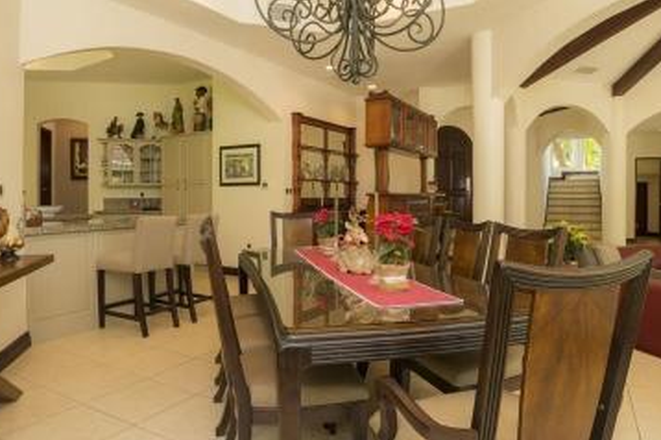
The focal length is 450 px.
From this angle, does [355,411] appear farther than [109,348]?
No

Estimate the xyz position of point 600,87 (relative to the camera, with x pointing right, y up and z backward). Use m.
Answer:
(4.21, 2.08, -6.96)

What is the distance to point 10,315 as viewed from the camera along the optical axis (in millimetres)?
3033

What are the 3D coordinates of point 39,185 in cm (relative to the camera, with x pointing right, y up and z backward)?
(-445, 54, -669)

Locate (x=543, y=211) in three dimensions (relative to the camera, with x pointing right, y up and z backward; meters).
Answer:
(4.41, 0.21, -9.43)

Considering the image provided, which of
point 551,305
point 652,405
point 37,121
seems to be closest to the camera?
point 551,305

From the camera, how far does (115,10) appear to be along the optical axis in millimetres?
3489

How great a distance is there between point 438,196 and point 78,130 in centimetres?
606

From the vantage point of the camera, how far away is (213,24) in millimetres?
4034

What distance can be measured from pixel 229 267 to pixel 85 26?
357 cm

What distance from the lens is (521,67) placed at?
3.93 m

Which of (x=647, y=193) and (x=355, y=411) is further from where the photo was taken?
(x=647, y=193)

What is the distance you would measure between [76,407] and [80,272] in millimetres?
1535

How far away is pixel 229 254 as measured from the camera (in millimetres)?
6132

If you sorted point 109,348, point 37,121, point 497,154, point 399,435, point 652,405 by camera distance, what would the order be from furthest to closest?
point 37,121
point 497,154
point 109,348
point 652,405
point 399,435

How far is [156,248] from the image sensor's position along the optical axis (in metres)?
3.63

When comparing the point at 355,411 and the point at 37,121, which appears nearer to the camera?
the point at 355,411

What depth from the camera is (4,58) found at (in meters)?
2.77

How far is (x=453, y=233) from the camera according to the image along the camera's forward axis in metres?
3.05

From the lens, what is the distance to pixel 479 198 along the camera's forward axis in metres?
4.34

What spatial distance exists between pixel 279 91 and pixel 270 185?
4.01 ft

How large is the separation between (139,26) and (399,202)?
299 centimetres

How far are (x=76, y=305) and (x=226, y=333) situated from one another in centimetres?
267
